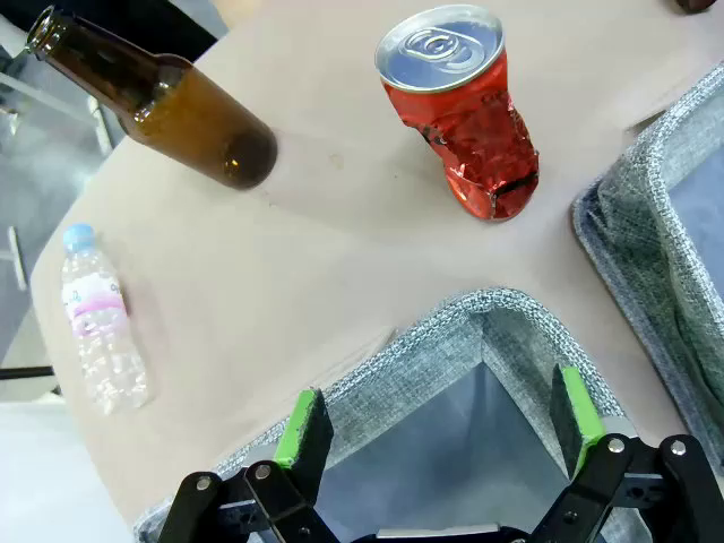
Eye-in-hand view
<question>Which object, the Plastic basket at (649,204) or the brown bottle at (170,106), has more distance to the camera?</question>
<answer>The farther one is the brown bottle.</answer>
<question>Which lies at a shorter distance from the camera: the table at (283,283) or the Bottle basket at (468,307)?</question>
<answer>The Bottle basket, by the look of it.</answer>
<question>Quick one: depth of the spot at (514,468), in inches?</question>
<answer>The camera is 8.4 in from the spot at (514,468).</answer>
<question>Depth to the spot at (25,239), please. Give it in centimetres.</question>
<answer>It's 187.1 cm away.</answer>
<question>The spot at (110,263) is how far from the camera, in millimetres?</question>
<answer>Around 319 mm.</answer>
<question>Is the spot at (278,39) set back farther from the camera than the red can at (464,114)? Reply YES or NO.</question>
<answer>YES</answer>
